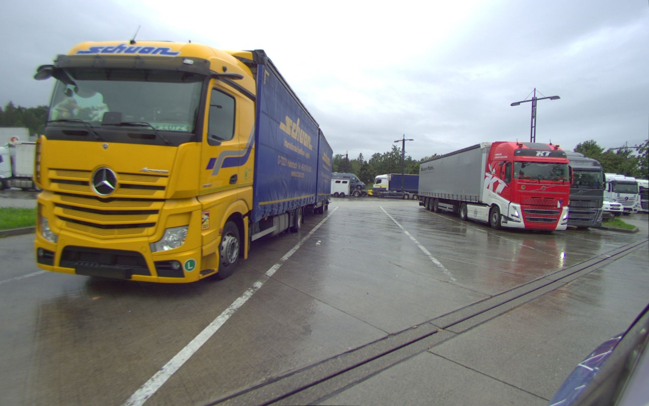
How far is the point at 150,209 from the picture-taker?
429 cm

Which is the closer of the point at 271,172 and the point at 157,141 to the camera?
the point at 157,141

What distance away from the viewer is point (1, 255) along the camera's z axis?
20.9 feet

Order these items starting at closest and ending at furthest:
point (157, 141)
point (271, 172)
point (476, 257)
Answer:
1. point (157, 141)
2. point (271, 172)
3. point (476, 257)

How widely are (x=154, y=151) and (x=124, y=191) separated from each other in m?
0.64

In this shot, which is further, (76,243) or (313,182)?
(313,182)

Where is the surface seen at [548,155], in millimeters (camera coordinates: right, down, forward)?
(9273, -1697, 13628)

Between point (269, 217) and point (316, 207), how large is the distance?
768 centimetres

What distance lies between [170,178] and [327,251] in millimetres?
4640

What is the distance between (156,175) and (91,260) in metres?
1.44

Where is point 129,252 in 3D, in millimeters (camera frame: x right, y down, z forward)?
(-2504, 678, 4400)

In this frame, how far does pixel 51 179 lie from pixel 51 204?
1.02 feet

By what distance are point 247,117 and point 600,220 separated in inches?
707

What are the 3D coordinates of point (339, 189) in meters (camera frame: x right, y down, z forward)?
(2.74, -1.28, 47.95)

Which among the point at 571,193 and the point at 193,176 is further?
the point at 571,193

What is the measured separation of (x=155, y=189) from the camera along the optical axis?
4.32 m

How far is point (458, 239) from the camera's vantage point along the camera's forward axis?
11.0 meters

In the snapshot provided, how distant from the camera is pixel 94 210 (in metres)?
4.62

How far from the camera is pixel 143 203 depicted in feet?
14.2

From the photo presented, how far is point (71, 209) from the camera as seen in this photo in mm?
4474

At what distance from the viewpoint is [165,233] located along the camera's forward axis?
4.37 m

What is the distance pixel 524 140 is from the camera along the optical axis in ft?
48.3

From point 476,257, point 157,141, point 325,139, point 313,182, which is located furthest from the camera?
point 325,139
